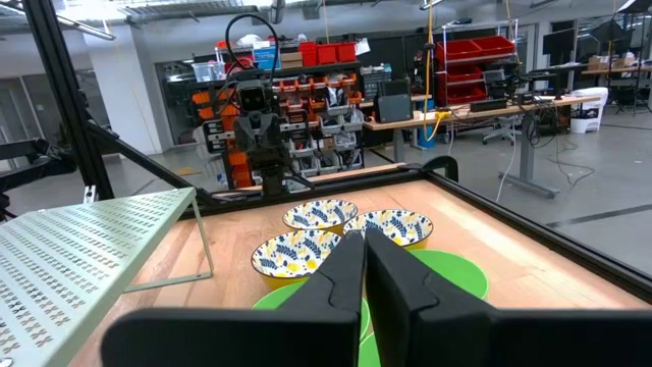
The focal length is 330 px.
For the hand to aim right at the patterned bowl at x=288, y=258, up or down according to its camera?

down

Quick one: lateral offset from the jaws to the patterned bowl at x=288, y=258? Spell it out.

seven centimetres left

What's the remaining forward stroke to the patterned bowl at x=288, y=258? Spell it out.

thirty-one centimetres

